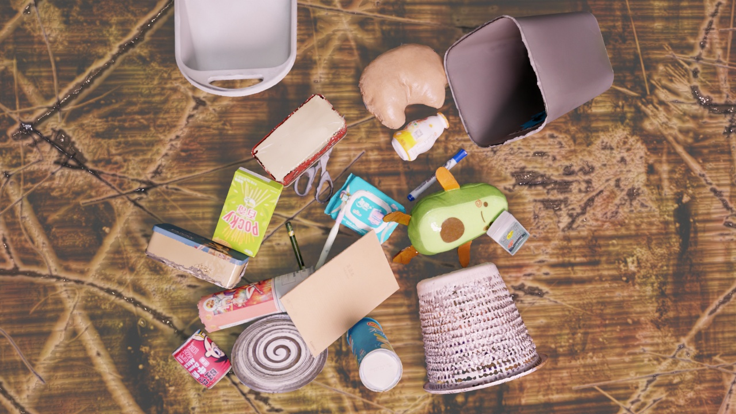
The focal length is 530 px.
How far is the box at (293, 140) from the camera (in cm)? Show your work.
Opposite edges: (265, 171), (335, 109)
Real size parallel to the image plane ≈ 17.1 cm
Size in pixels = sqrt((335 - 265)^2 + (171 - 109)^2) = 94 px
Depth = focal length * real size / size in pixels = 530 * 17.1 / 94 = 96.4 cm
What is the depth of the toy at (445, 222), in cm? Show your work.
Opposite edges: (383, 217), (498, 216)
Real size parallel to the image plane ≈ 21.2 cm
Size in pixels = sqrt((498 - 383)^2 + (217 - 216)^2) = 115 px
Depth = focal length * real size / size in pixels = 530 * 21.2 / 115 = 97.7 cm
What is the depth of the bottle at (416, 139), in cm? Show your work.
Opposite edges: (395, 152), (446, 117)
Real size parallel to the image plane ≈ 11.6 cm
Size in pixels = sqrt((446 - 395)^2 + (152 - 117)^2) = 62 px
Depth = focal length * real size / size in pixels = 530 * 11.6 / 62 = 99.2 cm
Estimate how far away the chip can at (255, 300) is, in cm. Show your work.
Opposite edges: (198, 303), (314, 271)
Real size parallel to the image plane ≈ 22.1 cm
Size in pixels = sqrt((314 - 198)^2 + (303 - 271)^2) = 120 px
Depth = focal length * real size / size in pixels = 530 * 22.1 / 120 = 97.6 cm
